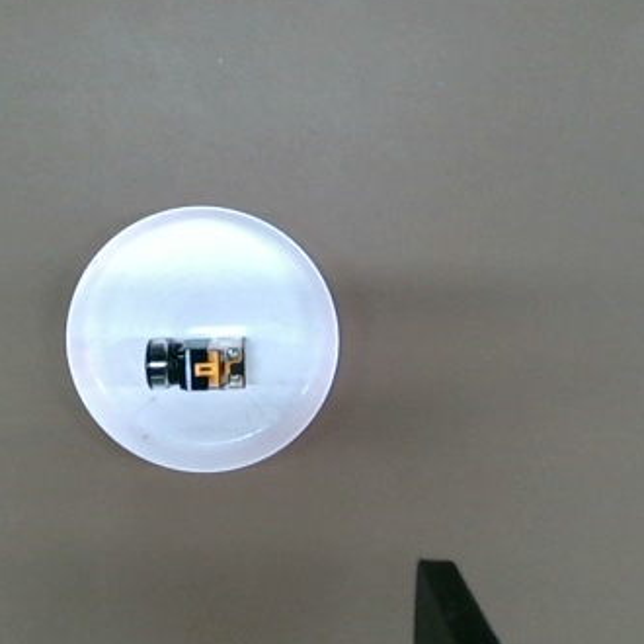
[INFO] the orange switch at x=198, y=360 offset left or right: left 2 cm
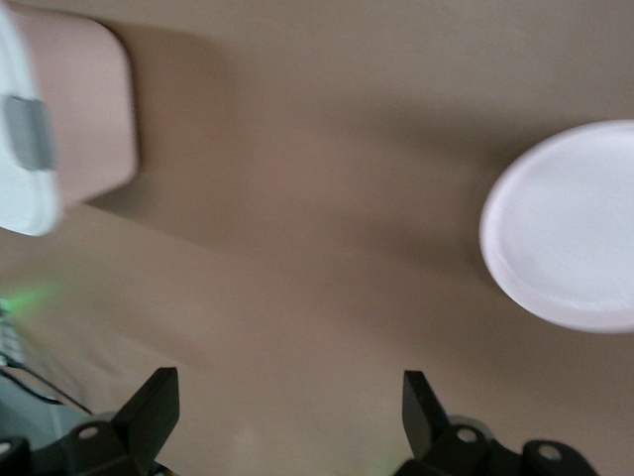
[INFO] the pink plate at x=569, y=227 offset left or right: right 24 cm
